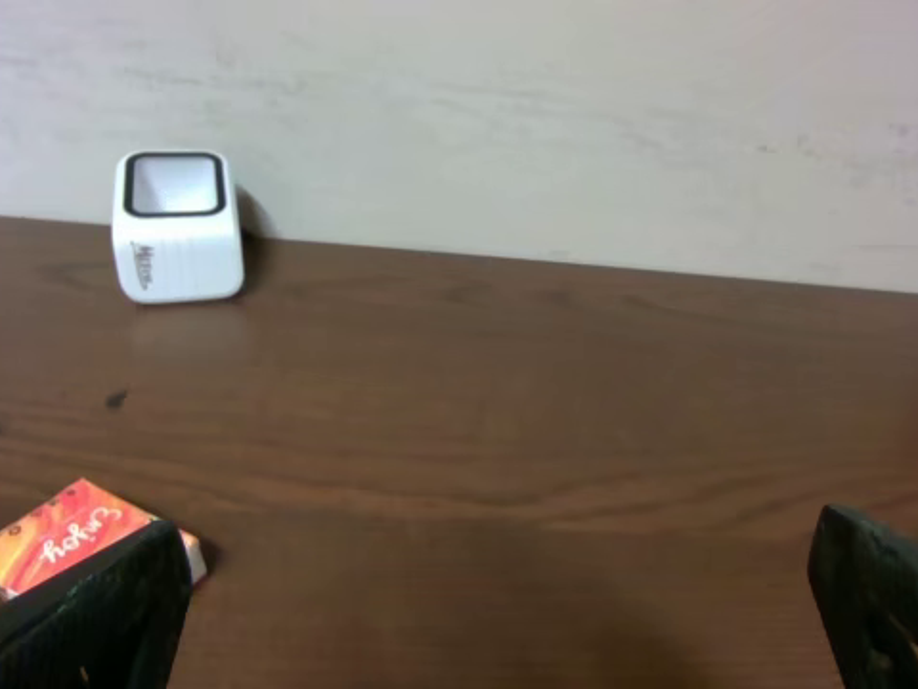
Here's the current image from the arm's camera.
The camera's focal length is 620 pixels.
lateral correction for the orange tissue pack at pixel 85,519: left
fingertip plane to the orange tissue pack at pixel 85,519 (cm): 13.4
